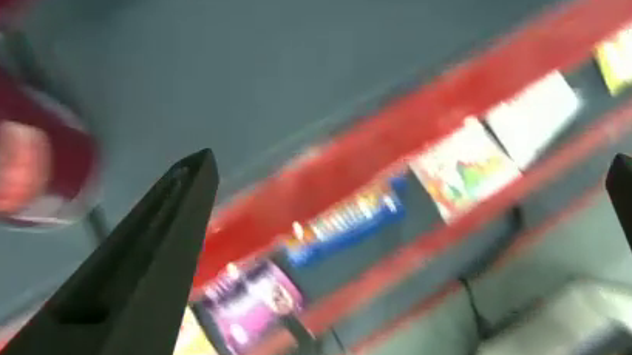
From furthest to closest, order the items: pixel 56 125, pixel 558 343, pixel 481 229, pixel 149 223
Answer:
pixel 481 229, pixel 558 343, pixel 56 125, pixel 149 223

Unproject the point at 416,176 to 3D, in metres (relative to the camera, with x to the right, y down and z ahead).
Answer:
(0.135, -0.001, 0.664)

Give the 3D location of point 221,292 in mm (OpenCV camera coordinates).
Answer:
(-115, 145, 652)

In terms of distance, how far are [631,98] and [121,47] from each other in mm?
663

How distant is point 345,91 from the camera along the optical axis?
10.70 inches

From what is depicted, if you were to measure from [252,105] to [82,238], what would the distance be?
108 millimetres

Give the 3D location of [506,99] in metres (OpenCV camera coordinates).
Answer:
(0.111, -0.046, 0.286)

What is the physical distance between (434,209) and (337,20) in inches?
16.19

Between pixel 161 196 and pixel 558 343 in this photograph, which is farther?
pixel 558 343

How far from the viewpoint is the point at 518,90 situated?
0.286 m

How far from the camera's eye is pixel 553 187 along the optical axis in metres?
1.032

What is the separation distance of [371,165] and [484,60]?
8.3 cm

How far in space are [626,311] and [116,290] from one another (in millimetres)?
981

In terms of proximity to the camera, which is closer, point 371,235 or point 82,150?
point 82,150

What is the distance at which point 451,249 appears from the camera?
102.3cm

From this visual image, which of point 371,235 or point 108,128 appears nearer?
point 108,128

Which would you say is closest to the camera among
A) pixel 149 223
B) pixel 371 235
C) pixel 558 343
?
pixel 149 223

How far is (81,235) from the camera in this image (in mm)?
271

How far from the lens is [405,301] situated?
100.2 centimetres

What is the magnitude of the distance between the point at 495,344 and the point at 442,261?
0.640 ft

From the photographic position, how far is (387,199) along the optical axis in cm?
64.7

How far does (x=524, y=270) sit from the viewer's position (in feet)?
3.500

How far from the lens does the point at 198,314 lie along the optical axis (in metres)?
0.650
